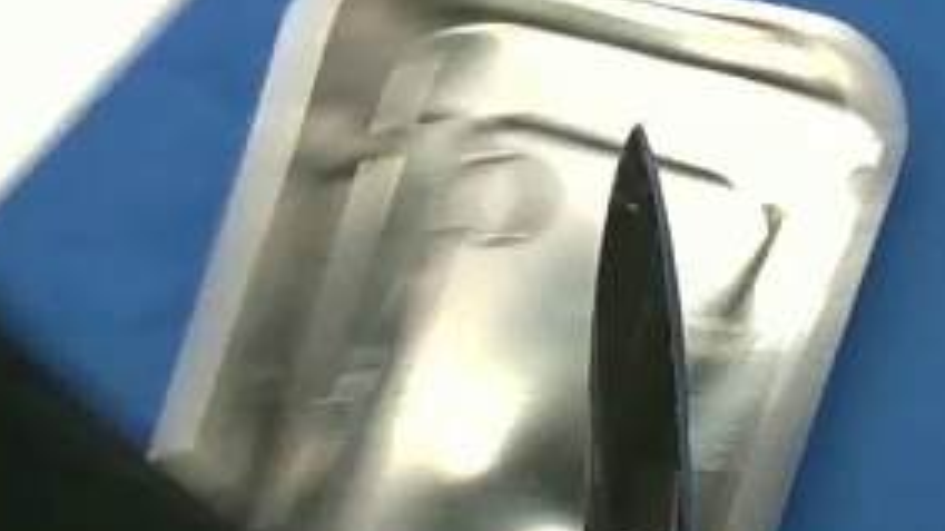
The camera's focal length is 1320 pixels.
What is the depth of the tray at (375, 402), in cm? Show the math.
True size ≈ 16.4 cm
Edge pixels: (195, 320), (784, 505)
Size in the image = √((784 − 195)² + (505 − 320)²) = 617 px
Distance from the camera = focal length × true size / size in the image = 1320 × 16.4 / 617 = 35.1 cm
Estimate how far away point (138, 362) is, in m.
0.407
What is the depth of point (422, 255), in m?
0.381
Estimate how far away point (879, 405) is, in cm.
33.3
